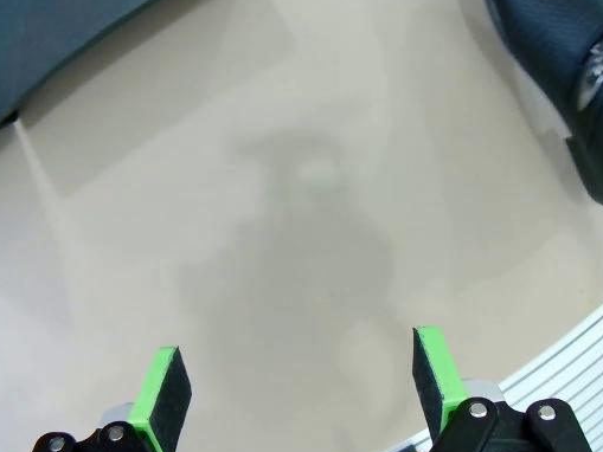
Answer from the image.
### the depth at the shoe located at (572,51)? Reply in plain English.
That's 0.222 metres.

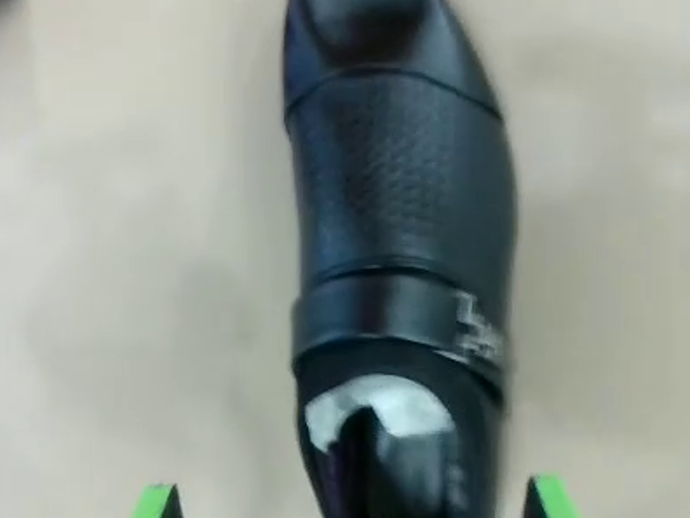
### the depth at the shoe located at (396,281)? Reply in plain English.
That's 0.206 metres.

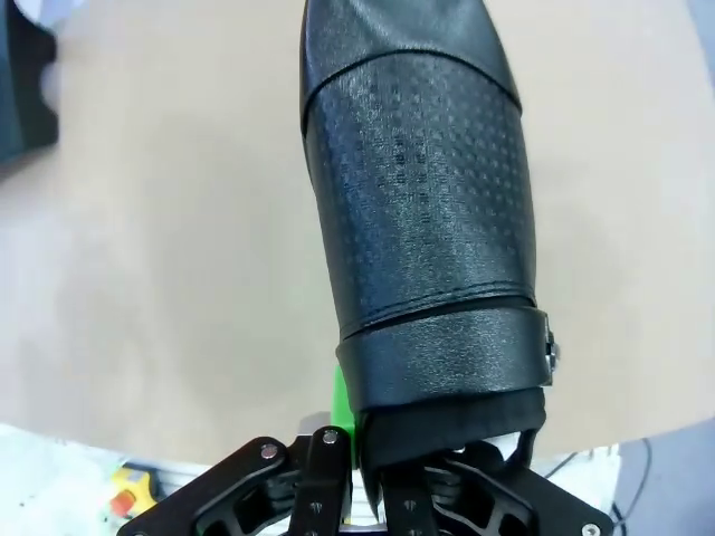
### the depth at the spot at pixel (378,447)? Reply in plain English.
That's 0.096 metres.

